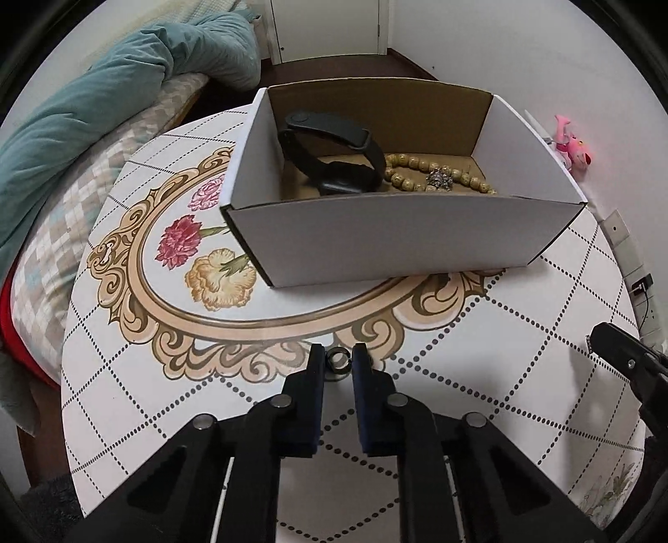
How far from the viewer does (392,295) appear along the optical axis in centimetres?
14.2

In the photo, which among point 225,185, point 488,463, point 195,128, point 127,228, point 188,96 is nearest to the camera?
point 488,463

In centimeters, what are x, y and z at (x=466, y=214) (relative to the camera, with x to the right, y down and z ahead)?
(5.4, -2.9, 9.4)

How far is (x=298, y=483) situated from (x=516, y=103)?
1.14 metres

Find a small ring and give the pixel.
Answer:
[336, 359]

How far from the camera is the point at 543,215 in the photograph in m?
0.09

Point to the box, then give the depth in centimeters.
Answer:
(397, 238), 10.9 centimeters

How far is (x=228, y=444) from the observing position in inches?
2.50

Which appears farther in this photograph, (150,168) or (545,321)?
(150,168)

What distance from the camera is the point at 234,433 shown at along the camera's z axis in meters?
0.07

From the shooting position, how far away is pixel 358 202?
0.283ft

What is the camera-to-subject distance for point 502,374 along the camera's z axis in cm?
11.8

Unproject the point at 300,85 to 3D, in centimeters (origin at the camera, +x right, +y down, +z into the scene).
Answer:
(-2.4, -13.2, 13.2)

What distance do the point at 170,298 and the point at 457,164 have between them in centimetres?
24.7

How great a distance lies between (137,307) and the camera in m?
0.15

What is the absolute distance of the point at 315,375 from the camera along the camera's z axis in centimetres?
9.6

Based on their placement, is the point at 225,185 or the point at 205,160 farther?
the point at 205,160

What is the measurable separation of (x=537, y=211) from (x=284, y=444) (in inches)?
5.49

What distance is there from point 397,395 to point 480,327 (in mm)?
83
